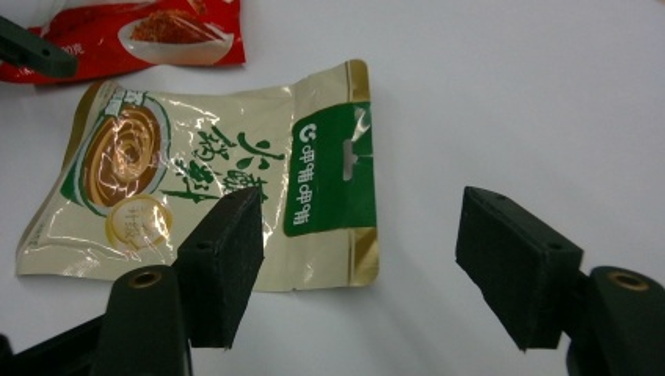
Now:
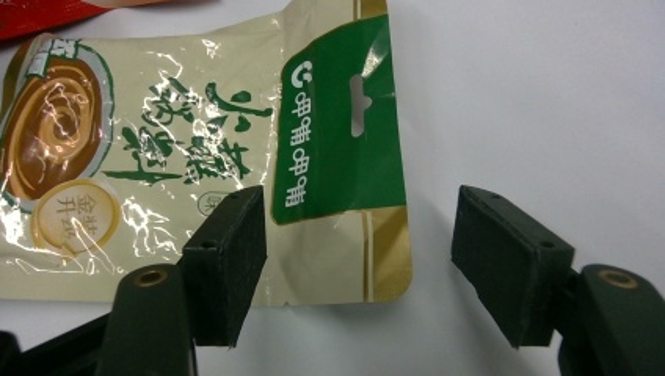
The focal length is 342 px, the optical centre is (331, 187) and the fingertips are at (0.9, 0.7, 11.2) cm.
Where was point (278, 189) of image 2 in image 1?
[288, 212]
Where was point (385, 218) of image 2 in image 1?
[362, 234]
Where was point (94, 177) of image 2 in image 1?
[153, 194]
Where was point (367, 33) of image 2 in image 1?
[356, 112]
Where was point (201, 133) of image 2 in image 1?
[234, 168]
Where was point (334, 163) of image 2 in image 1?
[330, 197]
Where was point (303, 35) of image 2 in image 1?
[310, 105]
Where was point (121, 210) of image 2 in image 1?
[173, 219]
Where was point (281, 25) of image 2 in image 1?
[292, 94]
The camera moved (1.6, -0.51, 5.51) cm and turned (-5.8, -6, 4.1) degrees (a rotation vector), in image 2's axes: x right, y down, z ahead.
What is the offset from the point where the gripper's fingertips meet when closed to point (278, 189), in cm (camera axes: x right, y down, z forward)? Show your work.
Same point in image 1: (288, 212)
Lens distortion: small
Without the rotation = (288, 212) rotated by (5.8, 6, -4.1) degrees = (325, 179)
Disparity in x = 325 - 278 = 47 px
Pixels from centre = 325 - 331 = -6 px
Depth = (focal length * move right - pixels from centre * move ahead) / disparity = (342 * 1.6 - (-6) * 5.51) / 47 = (547.2 - (-33.06)) / 47 = 580.26 / 47 = 12.3 cm
Right of the camera = (x - centre x) * depth / focal length = (278 - 331) * 12.3 / 342 = -1.9 cm
Down from the camera = (y - centre y) * depth / focal length = (189 - 187) * 12.3 / 342 = 0.1 cm
From the fingertips = (right, down, depth) - fingertips = (-1.9, 0.1, 12.3) - (0.9, 0.7, 11.2) = (-2.8, -0.6, 1.1) cm
Is that point where the fingertips would close? maybe
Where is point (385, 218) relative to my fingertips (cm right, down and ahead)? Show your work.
Same point in image 1: (362, 234)
Lens distortion: small
Without the rotation = (362, 234) rotated by (5.8, 6, -4.1) degrees = (400, 196)
Disparity in y = 196 - 218 = -22 px
Pixels from centre = 196 - 187 = 9 px
Depth = (focal length * move down - pixels from centre * move ahead) / disparity = (342 * (-0.51) - 9 * 5.51) / (-22) = (-174.42 - 49.59) / (-22) = -224.01 / (-22) = 10.2 cm
Right of the camera = (x - centre x) * depth / focal length = (385 - 331) * 10.2 / 342 = 1.6 cm
Down from the camera = (y - centre y) * depth / focal length = (218 - 187) * 10.2 / 342 = 0.9 cm
From the fingertips = (right, down, depth) - fingertips = (1.6, 0.9, 10.2) - (0.9, 0.7, 11.2) = (0.7, 0.2, -1.0) cm
Is that point where the fingertips would close? yes
